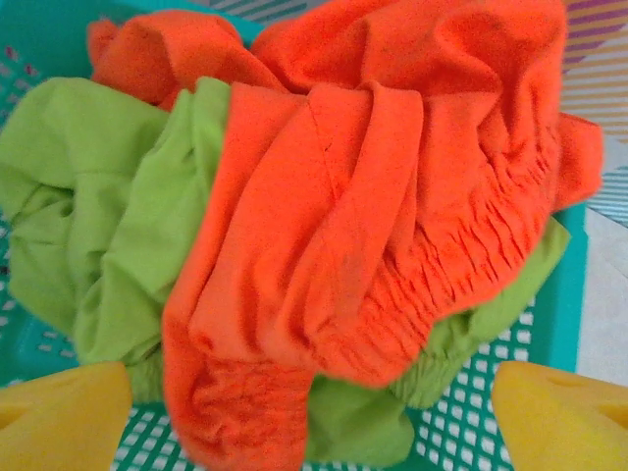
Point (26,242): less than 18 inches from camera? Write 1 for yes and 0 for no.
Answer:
1
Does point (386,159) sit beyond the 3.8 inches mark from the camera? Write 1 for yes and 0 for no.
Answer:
1
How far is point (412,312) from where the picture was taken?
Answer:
5.7 inches
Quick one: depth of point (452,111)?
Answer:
5.7 inches
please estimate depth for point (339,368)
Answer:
5.9 inches
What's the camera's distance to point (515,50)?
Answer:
5.9 inches
